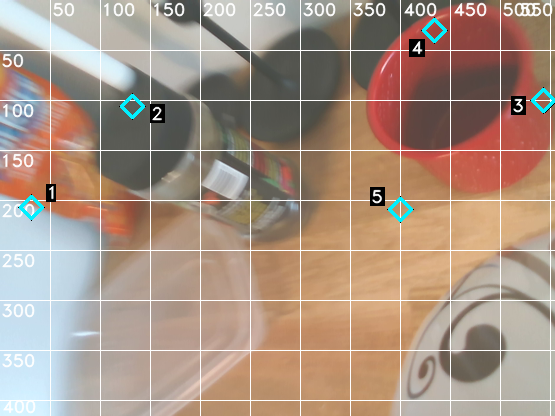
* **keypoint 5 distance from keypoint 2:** 192 millimeters.
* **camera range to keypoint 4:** 314 millimeters.
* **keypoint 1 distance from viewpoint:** 552 millimeters.
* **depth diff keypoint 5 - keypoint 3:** 62 millimeters.
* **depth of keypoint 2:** 325 millimeters.
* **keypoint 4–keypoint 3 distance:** 76 millimeters.
